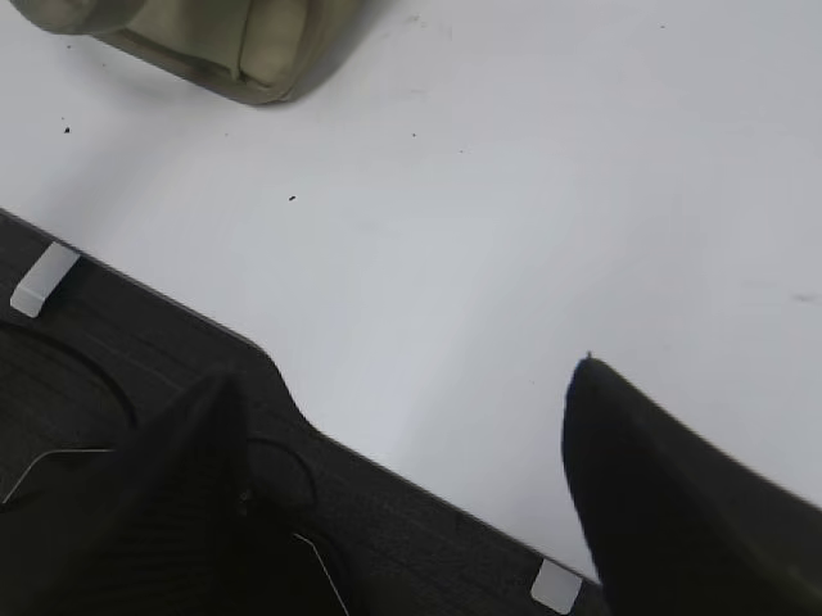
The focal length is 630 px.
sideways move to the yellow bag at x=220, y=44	0.096 m to the left
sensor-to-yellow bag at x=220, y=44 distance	0.343 m
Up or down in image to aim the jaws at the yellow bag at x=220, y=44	Up
